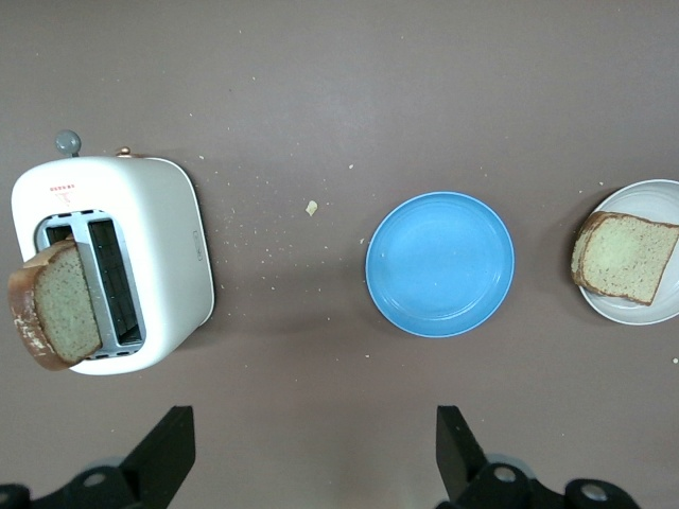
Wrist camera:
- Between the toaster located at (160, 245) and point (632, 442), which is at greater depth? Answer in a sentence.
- Between the toaster located at (160, 245) and point (632, 442), the object deeper in the scene is point (632, 442).
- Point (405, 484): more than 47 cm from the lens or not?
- yes
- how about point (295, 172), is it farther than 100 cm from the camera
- no
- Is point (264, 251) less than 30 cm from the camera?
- no
